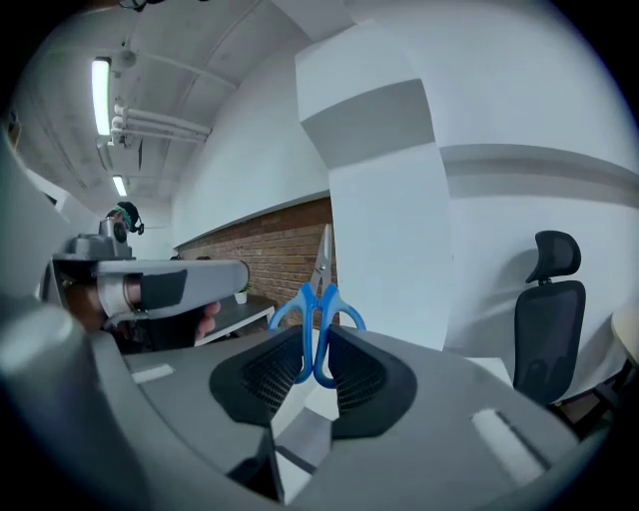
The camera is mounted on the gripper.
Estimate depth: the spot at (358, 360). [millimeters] I'd say 69 mm.
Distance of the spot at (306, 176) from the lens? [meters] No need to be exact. Roughly 0.71 m from the viewpoint.
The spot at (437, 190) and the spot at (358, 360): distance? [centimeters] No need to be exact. Just about 52 cm.
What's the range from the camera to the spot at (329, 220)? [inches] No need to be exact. It's roughly 32 in from the lens.
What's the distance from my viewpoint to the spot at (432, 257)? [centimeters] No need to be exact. Approximately 41 cm.
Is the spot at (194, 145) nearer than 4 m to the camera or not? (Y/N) Y.
